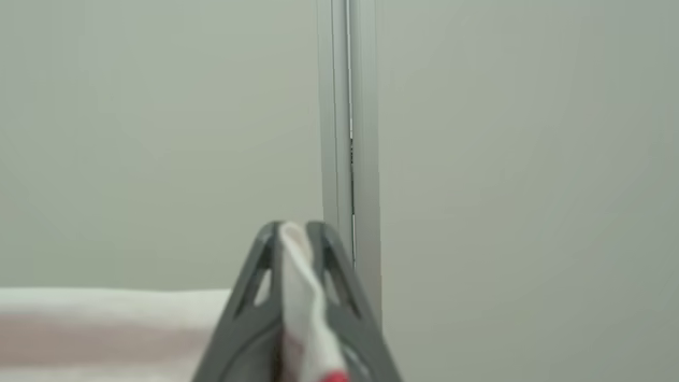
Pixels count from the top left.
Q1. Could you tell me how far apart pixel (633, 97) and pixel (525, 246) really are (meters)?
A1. approximately 0.203 meters

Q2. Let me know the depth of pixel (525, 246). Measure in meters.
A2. approximately 0.629 meters

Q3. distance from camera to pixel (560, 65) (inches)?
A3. approximately 24.6 inches

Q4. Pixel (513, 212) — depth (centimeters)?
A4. approximately 63.2 centimeters

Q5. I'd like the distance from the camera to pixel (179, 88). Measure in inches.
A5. approximately 28.2 inches

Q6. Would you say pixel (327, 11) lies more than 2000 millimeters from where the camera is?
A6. no

